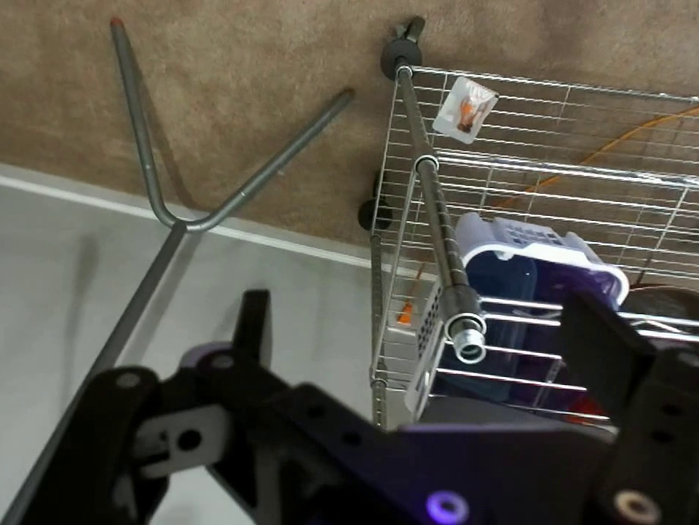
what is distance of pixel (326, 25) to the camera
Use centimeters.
Maybe 122.7 cm.
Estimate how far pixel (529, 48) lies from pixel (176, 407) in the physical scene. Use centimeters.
It's about 134.5 cm.
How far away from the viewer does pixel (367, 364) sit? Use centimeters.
Roughly 115.0 cm.
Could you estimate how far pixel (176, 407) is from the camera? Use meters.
Close to 0.109 m.
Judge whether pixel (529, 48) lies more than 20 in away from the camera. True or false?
True.
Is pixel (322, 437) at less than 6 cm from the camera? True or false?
False.
